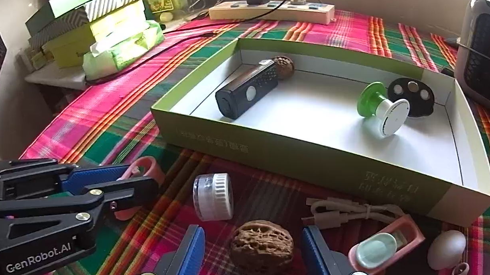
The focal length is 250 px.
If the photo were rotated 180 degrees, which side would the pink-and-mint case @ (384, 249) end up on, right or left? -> left
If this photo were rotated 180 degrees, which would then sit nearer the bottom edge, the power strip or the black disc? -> the power strip
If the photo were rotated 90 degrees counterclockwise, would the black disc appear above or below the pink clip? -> above
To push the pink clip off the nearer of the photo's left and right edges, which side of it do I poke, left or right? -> right
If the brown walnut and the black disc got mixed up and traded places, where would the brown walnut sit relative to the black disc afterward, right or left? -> right
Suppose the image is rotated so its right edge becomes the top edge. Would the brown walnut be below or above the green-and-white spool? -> below
